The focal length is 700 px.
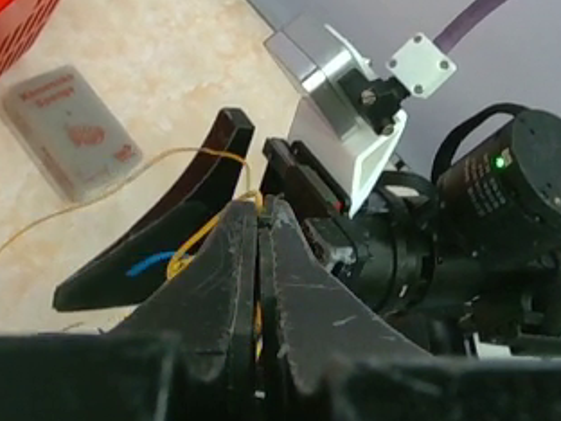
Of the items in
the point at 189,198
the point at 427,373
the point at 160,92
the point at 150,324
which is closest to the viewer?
the point at 427,373

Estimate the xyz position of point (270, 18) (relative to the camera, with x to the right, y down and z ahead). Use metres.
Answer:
(-0.012, -0.228, 0.818)

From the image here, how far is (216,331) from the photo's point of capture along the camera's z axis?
8.1cm

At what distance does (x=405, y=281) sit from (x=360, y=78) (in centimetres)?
9.3

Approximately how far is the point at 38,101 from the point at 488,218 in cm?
41.6

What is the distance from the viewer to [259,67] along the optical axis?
2.508ft

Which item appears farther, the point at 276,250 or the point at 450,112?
the point at 450,112

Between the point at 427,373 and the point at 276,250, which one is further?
the point at 276,250

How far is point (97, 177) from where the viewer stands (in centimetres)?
57.8

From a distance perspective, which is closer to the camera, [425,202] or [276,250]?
[276,250]

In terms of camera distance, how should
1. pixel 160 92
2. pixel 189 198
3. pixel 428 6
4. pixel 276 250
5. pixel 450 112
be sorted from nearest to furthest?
1. pixel 276 250
2. pixel 189 198
3. pixel 160 92
4. pixel 428 6
5. pixel 450 112

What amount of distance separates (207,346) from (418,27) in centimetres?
74.5

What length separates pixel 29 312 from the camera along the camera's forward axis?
1.753ft

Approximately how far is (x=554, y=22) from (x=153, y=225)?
1.700 ft

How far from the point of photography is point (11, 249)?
1.793ft

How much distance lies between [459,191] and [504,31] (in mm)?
469

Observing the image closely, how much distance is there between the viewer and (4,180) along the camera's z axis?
564 mm

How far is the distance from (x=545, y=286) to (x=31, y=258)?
1.256 ft

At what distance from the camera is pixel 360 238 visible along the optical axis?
285 mm

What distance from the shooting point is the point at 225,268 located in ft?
0.339

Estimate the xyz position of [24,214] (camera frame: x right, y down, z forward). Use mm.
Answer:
(-207, 3, 562)

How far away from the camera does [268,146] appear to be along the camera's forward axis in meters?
0.331

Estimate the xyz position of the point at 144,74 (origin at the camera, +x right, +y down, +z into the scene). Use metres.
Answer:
(-0.134, -0.134, 0.681)
